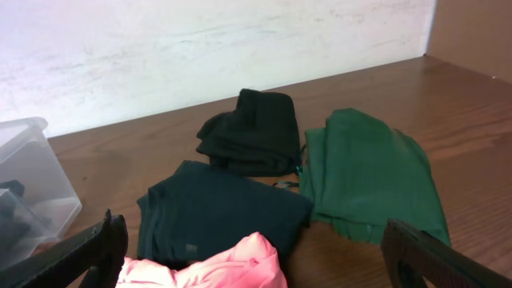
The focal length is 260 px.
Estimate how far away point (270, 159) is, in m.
0.338
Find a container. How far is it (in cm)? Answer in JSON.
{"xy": [40, 202], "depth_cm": 32.7}
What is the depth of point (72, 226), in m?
0.348
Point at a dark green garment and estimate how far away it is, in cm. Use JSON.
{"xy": [366, 182], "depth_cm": 26.2}
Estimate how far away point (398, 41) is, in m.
0.624
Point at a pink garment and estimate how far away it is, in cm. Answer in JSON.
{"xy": [242, 267], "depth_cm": 20.6}
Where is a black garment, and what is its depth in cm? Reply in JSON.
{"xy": [250, 144], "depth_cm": 34.4}
